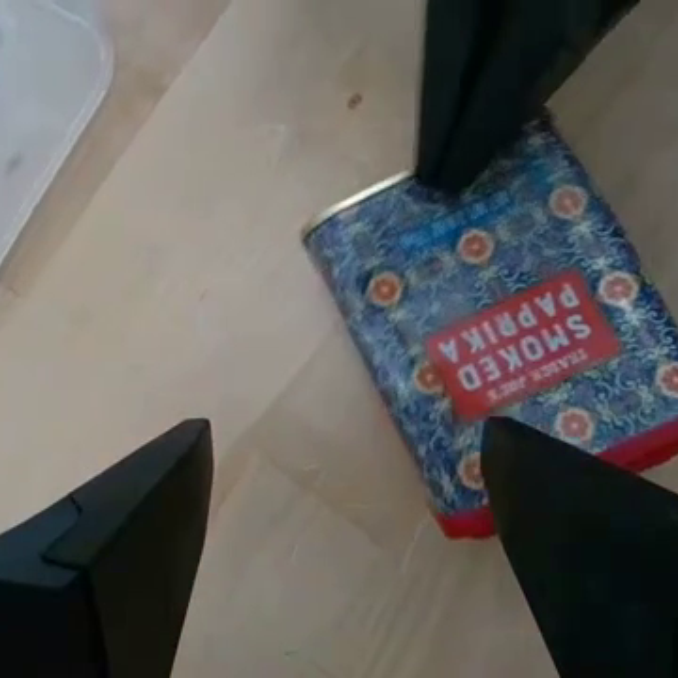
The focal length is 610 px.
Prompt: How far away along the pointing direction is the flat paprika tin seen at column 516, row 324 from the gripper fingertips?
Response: About 1.2 in

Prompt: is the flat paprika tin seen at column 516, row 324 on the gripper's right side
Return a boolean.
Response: True

